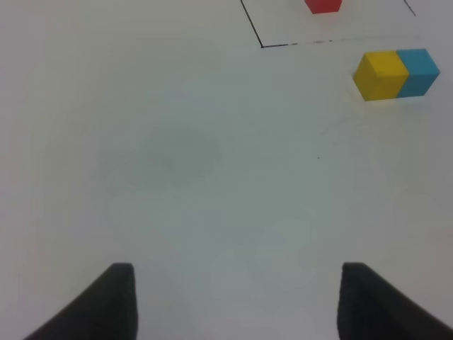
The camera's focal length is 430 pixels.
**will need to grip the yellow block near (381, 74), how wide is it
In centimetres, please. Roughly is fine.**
around 6cm

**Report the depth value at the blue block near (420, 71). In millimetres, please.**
around 467mm

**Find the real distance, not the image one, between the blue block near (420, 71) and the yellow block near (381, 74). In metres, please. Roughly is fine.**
around 0.05m

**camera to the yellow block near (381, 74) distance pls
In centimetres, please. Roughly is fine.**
around 46cm

